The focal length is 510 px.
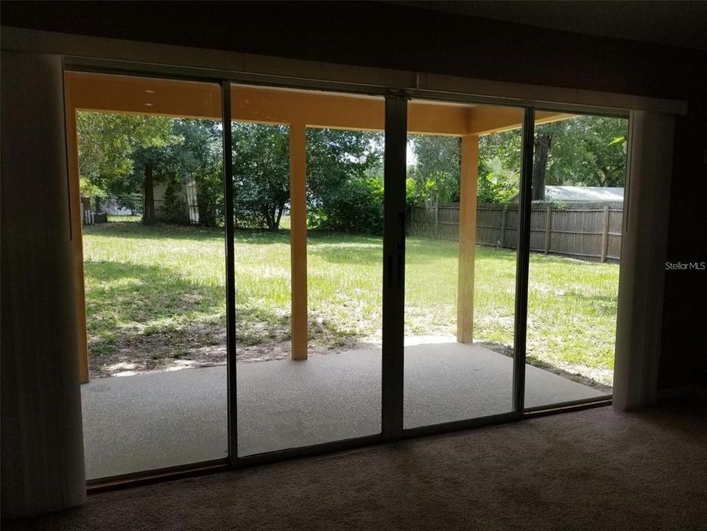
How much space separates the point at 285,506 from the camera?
2412 millimetres

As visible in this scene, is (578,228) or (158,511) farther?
(578,228)

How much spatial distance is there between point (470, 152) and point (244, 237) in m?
1.56

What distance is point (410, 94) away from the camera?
297 cm

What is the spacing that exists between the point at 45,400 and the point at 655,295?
3.82m

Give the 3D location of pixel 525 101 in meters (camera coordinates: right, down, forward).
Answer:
(1.11, -1.05, 3.26)

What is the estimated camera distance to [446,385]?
3445mm

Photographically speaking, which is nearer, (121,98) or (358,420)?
(121,98)

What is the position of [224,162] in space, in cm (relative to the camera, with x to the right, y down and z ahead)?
(-69, -55, 271)

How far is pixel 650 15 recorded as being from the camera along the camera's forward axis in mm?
2959

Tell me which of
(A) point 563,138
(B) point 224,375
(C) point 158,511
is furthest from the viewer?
(A) point 563,138

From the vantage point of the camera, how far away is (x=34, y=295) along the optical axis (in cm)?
228

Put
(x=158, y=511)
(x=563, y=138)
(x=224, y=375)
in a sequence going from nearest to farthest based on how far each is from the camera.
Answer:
(x=158, y=511) → (x=224, y=375) → (x=563, y=138)

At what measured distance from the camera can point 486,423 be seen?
3.36 m

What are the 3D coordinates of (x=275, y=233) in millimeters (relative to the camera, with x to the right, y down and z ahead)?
(-454, -187, 2959)

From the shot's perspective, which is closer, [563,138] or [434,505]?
[434,505]

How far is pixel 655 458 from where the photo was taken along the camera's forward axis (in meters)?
2.88

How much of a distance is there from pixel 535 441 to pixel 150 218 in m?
2.61

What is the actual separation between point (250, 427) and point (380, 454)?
783 millimetres

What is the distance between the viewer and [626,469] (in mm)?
2762

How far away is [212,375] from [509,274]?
2.04 metres

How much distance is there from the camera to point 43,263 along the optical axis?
2279 mm

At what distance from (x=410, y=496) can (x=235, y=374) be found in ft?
3.74
